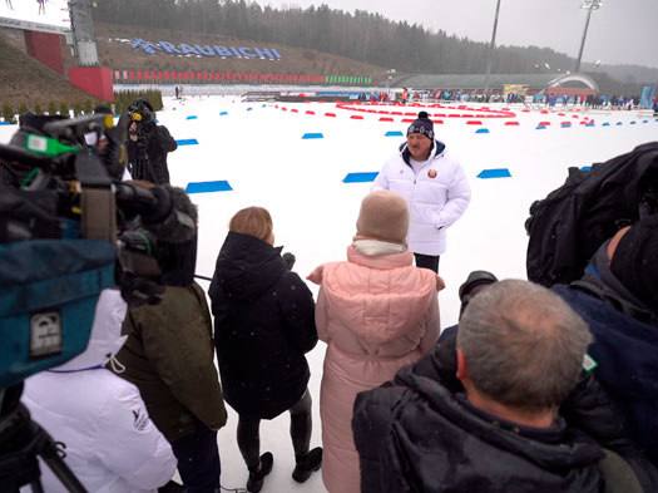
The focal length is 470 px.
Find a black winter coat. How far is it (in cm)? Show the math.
Pixel: (261, 328)
Endpoints: (250, 236), (271, 418)
Apparent size = sqrt((271 - 250)^2 + (418 - 236)^2) = 183 px
Real size ≈ 78.5 cm
Depth = focal length * real size / apparent size = 470 * 78.5 / 183 = 201.6 cm
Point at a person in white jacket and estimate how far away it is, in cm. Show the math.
Pixel: (426, 190)
Endpoints: (419, 113), (436, 271)
Apparent size = sqrt((436 - 419)^2 + (271 - 113)^2) = 159 px
Real size ≈ 116.2 cm
Depth = focal length * real size / apparent size = 470 * 116.2 / 159 = 343.5 cm
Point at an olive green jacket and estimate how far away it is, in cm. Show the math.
Pixel: (173, 361)
Endpoints: (167, 287), (187, 434)
Apparent size = sqrt((187 - 167)^2 + (434 - 287)^2) = 148 px
Real size ≈ 56.5 cm
Depth = focal length * real size / apparent size = 470 * 56.5 / 148 = 179.4 cm
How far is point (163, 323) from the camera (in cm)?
171.3
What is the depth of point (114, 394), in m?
1.505
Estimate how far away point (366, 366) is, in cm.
189.2
